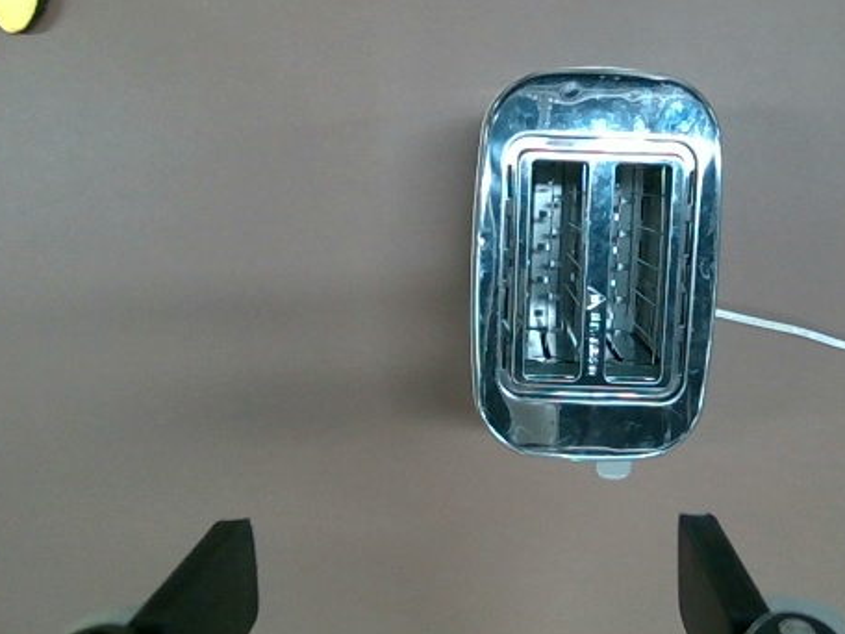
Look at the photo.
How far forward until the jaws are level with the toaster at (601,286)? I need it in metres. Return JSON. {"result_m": 0.295}
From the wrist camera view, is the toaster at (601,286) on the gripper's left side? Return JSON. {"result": false}
